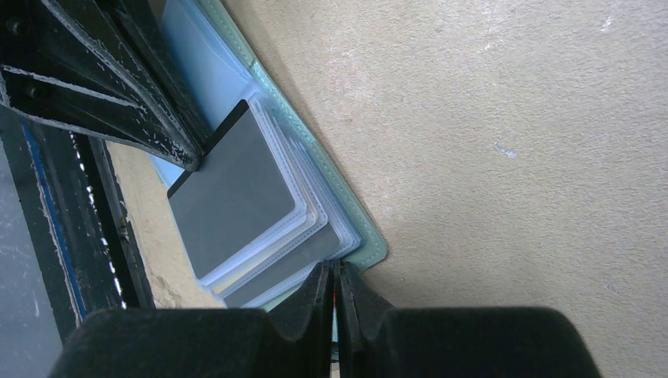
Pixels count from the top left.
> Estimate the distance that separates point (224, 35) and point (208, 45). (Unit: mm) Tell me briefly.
I get 10 mm.
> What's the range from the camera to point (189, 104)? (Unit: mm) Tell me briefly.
That's 160 mm.
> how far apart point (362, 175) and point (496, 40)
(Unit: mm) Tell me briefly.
Roughly 69 mm in a straight line.
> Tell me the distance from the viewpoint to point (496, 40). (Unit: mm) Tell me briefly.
114 mm, roughly.
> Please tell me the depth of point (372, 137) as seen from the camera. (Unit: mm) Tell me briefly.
It's 141 mm away.
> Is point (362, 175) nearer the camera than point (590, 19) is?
No.
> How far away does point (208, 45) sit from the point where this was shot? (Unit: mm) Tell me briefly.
About 156 mm.
